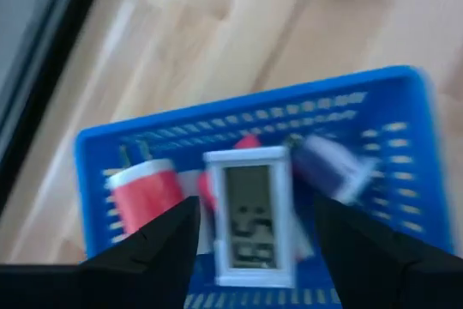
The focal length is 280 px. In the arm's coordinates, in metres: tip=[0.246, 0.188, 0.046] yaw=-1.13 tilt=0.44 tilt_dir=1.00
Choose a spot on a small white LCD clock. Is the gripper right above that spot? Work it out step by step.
Small white LCD clock: at (249, 214)
Where the gripper would land: (263, 202)
Gap right in the picture ≈ -0.006 m
Gap up in the picture ≈ -0.006 m
Picture right, in the arm's axes = (cos(yaw), sin(yaw)) = (cos(-1.13), sin(-1.13)) = (0.427, -0.904)
Picture up, in the arm's axes = (-sin(yaw), cos(yaw)) = (0.904, 0.427)
Move = gap right · picture right + gap up · picture up = -0.006 · (0.427, -0.904) + (-0.006) · (0.904, 0.427) = (-0.008, 0.003) m
Goal = tip + move = (0.246, 0.188) + (-0.008, 0.003) = (0.238, 0.191) m
Distance to move = √((-0.008)² + 0.003²) = 0.009 m
Lined up (within 0.02 m)? 0.009 < 0.02, so yes
